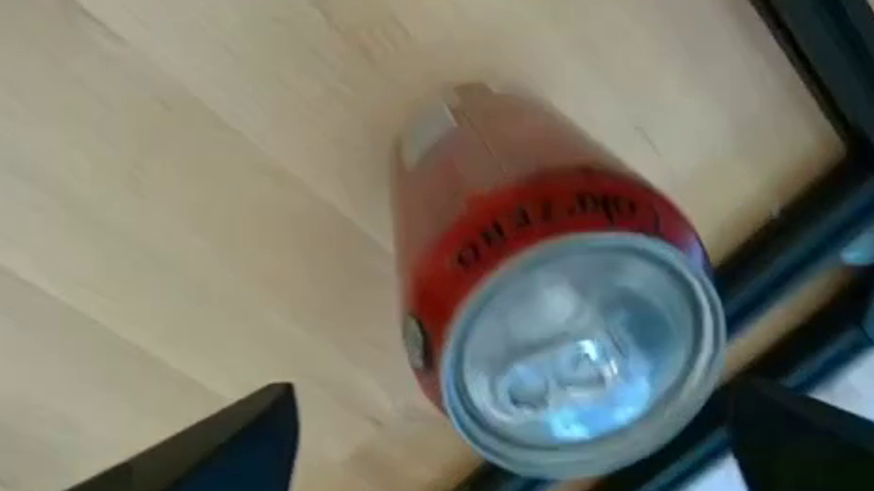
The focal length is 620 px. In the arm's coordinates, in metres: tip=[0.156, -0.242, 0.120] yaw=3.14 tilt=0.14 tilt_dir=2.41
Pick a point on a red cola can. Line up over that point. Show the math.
Red cola can: at (563, 321)
Where the gripper would land: (504, 397)
Error right in the image ≈ 0.011 m
Error up in the image ≈ 0.014 m
Image right, in the arm's axes = (cos(yaw), sin(yaw)) = (cos(3.14), sin(3.14)) = (-1.000, 0.002)
Image up, in the arm's axes = (-sin(yaw), cos(yaw)) = (-0.002, -1.000)
Move = error right * image right + error up * image up = 0.011 * (-1.000, 0.002) + 0.014 * (-0.002, -1.000) = (-0.011, -0.014) m
Target = tip + move = (0.156, -0.242) + (-0.011, -0.014) = (0.145, -0.256) m
Distance to move = sqrt((-0.011)^2 + (-0.014)^2) = 0.018 m
Lined up before the move (within 0.02 m)? 0.018 < 0.02, so yes
